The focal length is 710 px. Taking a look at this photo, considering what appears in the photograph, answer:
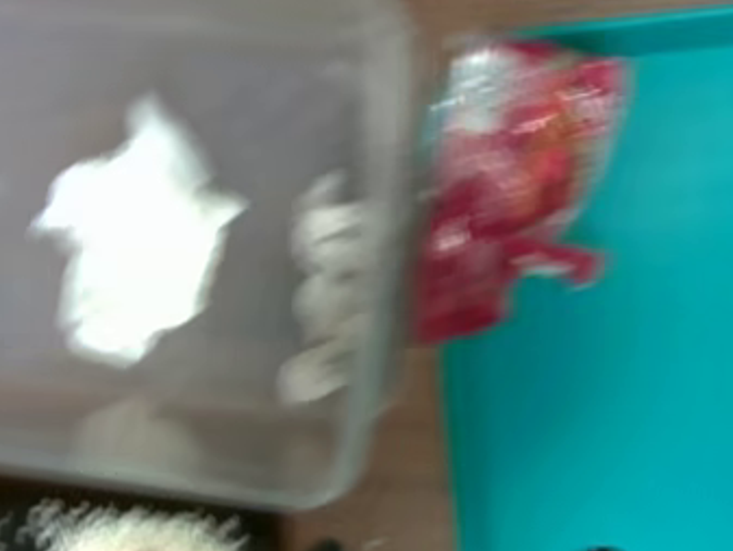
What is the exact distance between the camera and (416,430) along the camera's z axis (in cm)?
34.7

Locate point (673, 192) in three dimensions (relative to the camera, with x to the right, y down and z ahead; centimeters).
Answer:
(13.7, -3.7, 30.2)

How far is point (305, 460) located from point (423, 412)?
67 millimetres

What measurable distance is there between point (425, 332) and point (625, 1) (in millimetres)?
169

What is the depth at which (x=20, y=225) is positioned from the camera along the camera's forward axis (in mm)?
383

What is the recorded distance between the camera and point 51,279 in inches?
15.09

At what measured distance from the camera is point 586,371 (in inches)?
12.64

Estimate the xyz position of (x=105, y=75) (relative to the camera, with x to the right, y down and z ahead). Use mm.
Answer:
(-121, -94, 361)

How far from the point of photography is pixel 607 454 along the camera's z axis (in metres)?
0.32

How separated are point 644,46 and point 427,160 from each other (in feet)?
0.34

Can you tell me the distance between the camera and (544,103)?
0.29 m

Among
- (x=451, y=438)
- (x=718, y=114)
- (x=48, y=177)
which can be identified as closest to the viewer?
(x=718, y=114)

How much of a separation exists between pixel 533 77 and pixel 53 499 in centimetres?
33.2

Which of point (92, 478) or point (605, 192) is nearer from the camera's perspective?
point (605, 192)

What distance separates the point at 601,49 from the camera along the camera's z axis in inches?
11.82

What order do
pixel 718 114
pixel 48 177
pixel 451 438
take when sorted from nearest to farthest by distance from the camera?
pixel 718 114 → pixel 451 438 → pixel 48 177

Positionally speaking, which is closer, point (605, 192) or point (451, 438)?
point (605, 192)

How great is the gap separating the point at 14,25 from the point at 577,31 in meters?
0.26

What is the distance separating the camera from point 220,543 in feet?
1.23

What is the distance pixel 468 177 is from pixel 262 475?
19.0cm

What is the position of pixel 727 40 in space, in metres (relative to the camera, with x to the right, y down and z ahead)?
(0.153, -0.100, 0.288)

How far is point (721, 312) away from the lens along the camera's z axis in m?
0.30

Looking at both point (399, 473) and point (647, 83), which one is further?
point (399, 473)
